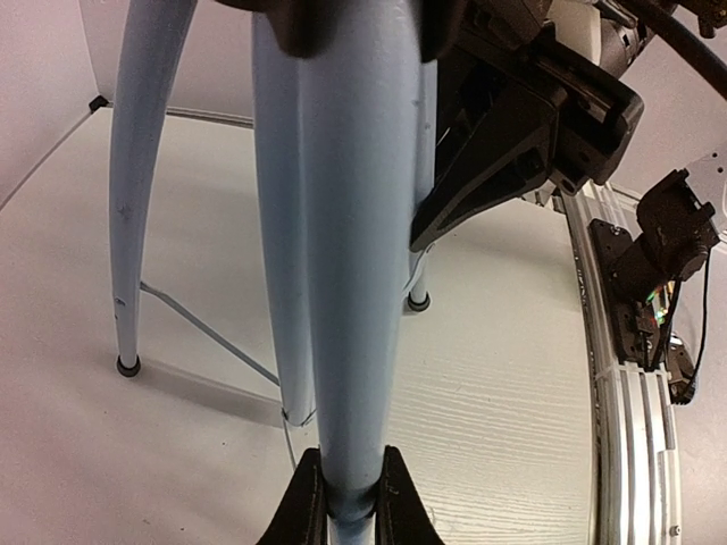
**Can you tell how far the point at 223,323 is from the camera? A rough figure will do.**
Estimated at 31 cm.

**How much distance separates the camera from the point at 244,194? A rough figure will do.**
Close to 40 cm.

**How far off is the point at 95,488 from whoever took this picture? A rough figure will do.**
It's about 21 cm away.

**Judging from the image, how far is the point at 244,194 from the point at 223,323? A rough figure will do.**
Around 15 cm, point to point.

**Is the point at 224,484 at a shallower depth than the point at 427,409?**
yes

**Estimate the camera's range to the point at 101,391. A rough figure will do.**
Its depth is about 26 cm.

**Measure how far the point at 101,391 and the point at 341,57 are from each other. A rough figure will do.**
Approximately 32 cm.

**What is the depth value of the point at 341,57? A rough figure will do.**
3 cm or so.

